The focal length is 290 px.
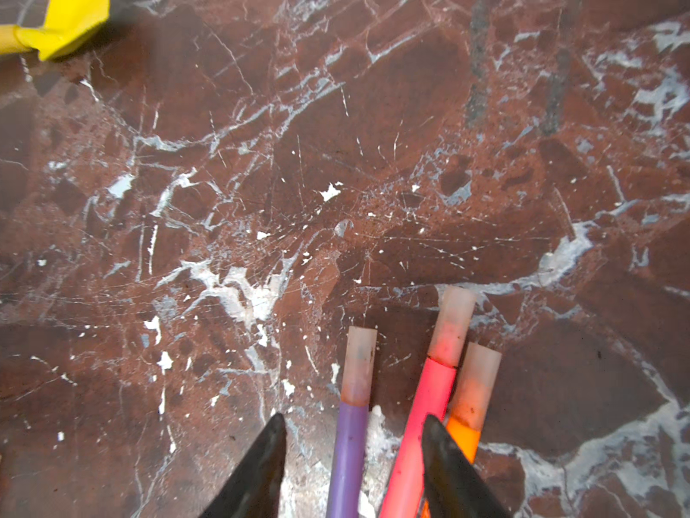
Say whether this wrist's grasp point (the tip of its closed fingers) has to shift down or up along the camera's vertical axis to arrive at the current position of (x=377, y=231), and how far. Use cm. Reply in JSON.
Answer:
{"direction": "up", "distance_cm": 6.6}

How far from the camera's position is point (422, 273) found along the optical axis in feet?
0.534

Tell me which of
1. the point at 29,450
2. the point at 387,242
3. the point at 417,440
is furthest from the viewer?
the point at 29,450

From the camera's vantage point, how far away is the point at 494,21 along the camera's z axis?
0.597 ft

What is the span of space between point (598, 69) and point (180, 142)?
26.9 centimetres

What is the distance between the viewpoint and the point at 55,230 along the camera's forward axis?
220mm

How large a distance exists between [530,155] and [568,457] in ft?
0.477

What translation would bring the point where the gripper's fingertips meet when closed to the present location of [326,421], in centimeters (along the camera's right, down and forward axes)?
(-1.1, 3.2, 6.4)

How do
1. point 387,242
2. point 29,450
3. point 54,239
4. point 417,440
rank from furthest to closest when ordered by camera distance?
1. point 54,239
2. point 29,450
3. point 387,242
4. point 417,440

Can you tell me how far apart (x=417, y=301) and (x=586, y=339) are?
0.274 ft

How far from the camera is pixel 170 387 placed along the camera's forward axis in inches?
7.10

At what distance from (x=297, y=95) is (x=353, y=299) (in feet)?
0.445

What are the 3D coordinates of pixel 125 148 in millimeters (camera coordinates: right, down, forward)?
(-164, -77, 221)

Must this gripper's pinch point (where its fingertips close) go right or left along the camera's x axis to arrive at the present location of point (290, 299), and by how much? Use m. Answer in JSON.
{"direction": "left", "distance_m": 0.033}

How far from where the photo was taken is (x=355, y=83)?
7.61 inches

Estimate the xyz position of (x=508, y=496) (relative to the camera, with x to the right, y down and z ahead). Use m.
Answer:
(0.078, 0.106, 0.136)

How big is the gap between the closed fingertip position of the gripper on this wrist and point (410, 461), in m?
0.065

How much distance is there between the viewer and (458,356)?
142 millimetres

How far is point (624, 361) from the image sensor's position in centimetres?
13.7

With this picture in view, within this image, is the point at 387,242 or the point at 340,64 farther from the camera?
the point at 340,64

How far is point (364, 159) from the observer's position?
0.598 feet

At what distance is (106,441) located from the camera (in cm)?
18.2

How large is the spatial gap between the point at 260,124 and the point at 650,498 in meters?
0.280

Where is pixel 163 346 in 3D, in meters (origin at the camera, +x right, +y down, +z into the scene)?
(-0.115, 0.052, 0.186)

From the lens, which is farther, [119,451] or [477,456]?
[119,451]

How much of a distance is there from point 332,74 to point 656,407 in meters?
0.246

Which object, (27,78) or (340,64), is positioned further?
(27,78)
